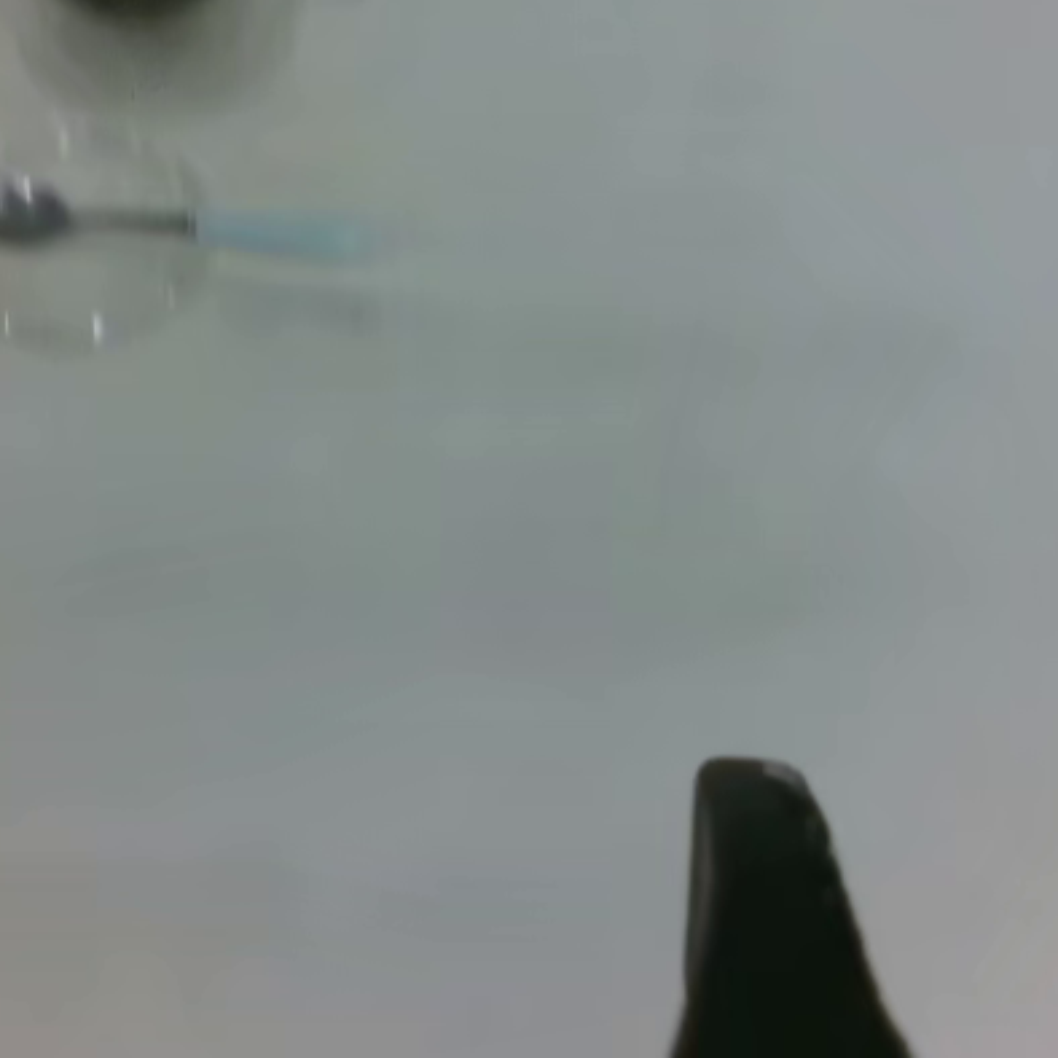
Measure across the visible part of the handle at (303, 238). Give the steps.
Real span ≈ 5.9 cm
Opposite edges: (196, 236), (368, 240)
Apparent span = √((368 - 196)² + (240 - 236)²) = 172 px
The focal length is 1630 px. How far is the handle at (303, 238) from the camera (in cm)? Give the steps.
Depth = focal length × real span / apparent span = 1630 × 5.9 / 172 = 55.9 cm
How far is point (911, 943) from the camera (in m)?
0.449
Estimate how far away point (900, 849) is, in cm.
46.2
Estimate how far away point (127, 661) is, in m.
0.486
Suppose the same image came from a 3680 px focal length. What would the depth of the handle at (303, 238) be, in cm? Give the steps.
Depth = focal length × real span / apparent span = 3680 × 5.9 / 172 = 126.2 cm
